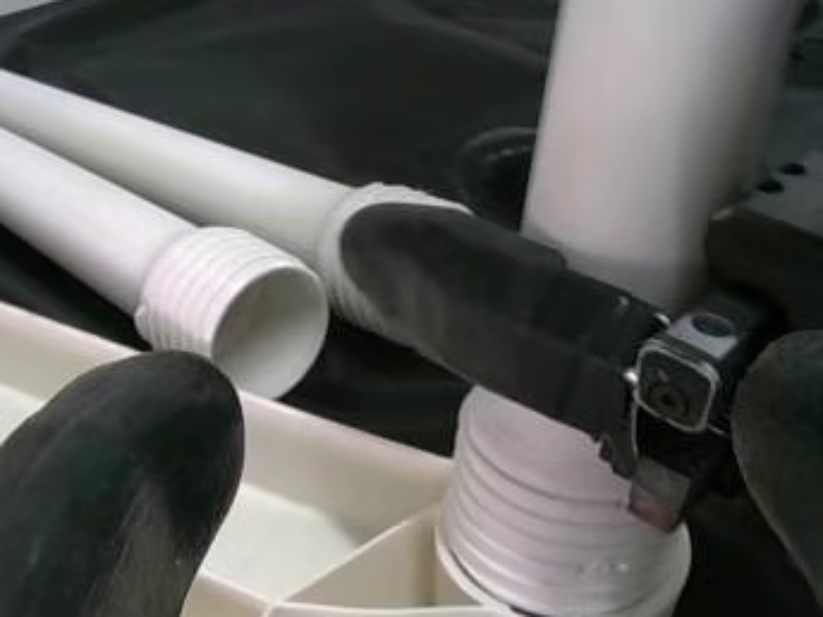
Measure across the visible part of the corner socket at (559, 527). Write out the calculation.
Physical span ≈ 5.3 cm
Edge pixels: (450, 480), (683, 582)
Span in the image = √((683 - 450)² + (582 - 480)²) = 254 px
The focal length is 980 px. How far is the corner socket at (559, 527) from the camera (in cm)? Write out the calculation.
Depth = focal length × physical span / span in the image = 980 × 5.3 / 254 = 20.4 cm
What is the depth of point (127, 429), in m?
0.077
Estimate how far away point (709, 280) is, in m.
0.149
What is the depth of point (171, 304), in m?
0.249
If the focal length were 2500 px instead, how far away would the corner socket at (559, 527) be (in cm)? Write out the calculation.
Depth = focal length × physical span / span in the image = 2500 × 5.3 / 254 = 52.2 cm
